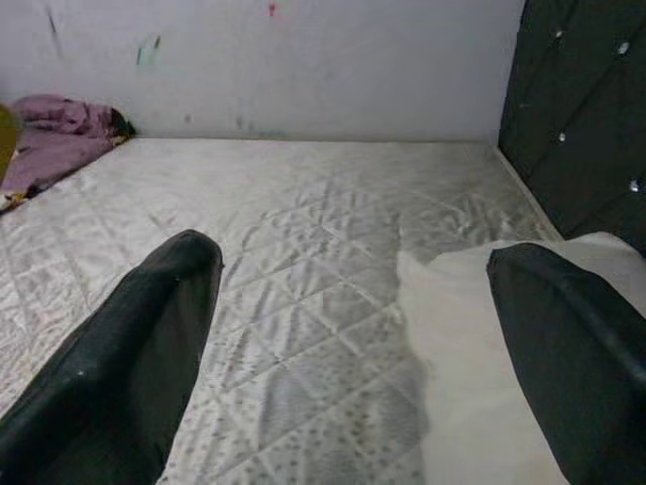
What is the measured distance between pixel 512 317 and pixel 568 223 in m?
0.839

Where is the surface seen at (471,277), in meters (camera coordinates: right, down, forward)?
(0.197, 0.051, 0.539)

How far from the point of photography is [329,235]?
87.4cm

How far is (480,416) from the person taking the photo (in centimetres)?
37.7

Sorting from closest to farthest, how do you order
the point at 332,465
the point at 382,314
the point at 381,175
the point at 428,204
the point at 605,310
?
1. the point at 605,310
2. the point at 332,465
3. the point at 382,314
4. the point at 428,204
5. the point at 381,175

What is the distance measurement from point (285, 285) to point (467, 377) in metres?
0.389

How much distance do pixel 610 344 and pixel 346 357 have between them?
1.833 feet

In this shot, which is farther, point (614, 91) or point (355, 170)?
point (355, 170)

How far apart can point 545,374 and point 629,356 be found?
21mm

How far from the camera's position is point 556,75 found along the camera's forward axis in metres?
0.877

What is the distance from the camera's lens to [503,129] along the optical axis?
1215 mm

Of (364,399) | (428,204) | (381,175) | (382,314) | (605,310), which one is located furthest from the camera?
(381,175)

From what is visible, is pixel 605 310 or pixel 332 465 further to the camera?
pixel 332 465

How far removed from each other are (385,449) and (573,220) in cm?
58.0

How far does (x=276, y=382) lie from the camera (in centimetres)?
56.3

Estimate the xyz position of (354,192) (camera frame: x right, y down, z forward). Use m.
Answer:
(0.083, -0.115, 1.040)

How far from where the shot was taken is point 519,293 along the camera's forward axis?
3.54 inches

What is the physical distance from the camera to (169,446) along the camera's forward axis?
0.242 ft

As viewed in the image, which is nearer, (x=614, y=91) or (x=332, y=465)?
(x=332, y=465)

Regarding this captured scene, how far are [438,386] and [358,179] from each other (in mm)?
738

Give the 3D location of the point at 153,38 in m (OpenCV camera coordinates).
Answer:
(-0.533, -0.632, 1.304)

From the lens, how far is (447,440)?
1.273ft

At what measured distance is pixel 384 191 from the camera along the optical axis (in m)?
1.040
